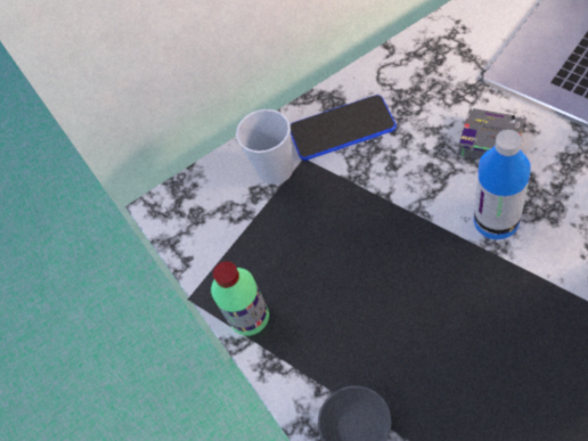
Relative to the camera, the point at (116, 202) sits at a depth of 47.9 in.
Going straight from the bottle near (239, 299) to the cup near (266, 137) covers 11.8 in.
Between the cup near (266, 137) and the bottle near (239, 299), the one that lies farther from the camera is the cup.
